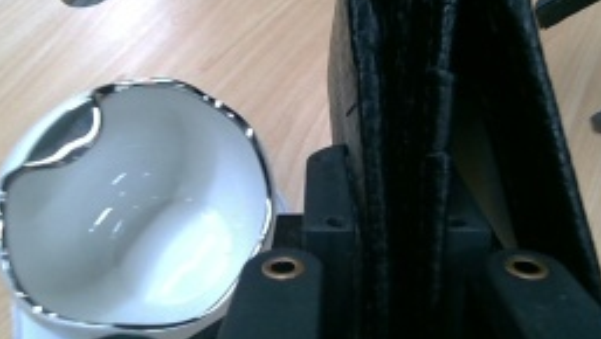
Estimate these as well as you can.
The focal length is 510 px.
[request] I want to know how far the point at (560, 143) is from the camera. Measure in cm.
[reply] 8.2 cm
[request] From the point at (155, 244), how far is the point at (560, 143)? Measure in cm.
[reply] 27.0 cm
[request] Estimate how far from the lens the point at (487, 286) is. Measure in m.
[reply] 0.071 m
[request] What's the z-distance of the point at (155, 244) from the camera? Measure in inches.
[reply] 12.3 in
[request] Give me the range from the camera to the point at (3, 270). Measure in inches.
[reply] 8.6 in
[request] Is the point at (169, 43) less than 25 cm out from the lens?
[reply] no
